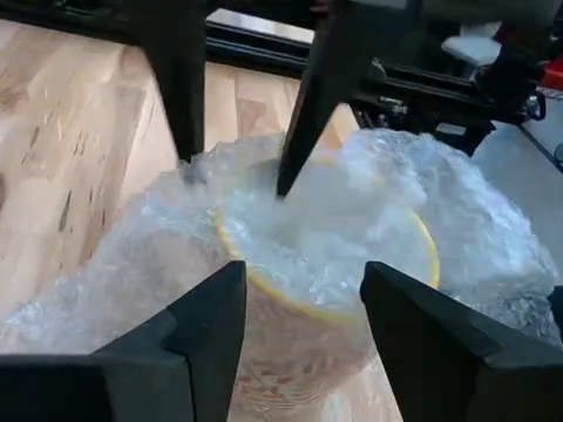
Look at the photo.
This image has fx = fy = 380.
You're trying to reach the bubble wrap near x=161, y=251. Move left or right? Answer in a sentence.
To grasp the bubble wrap near x=161, y=251, the jaws have to slide left.
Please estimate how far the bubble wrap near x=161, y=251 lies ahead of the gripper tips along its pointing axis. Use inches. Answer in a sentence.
The fingertips would draw even with the bubble wrap near x=161, y=251 after a forward move of 1.2 in.
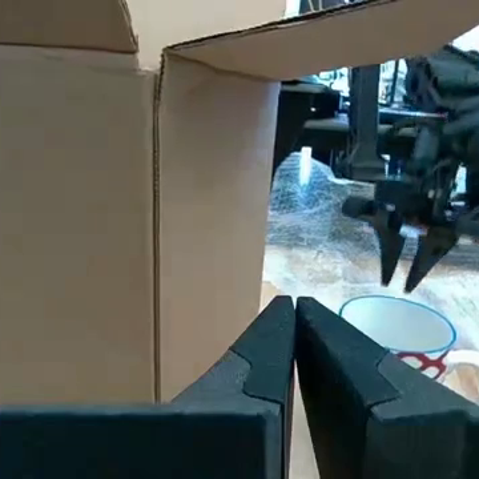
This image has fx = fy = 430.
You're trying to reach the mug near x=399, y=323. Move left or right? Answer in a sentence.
To grasp the mug near x=399, y=323, the jaws have to slide right.
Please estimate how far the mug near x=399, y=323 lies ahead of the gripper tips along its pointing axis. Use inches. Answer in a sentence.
The fingertips would draw even with the mug near x=399, y=323 after a forward move of 8.0 in.
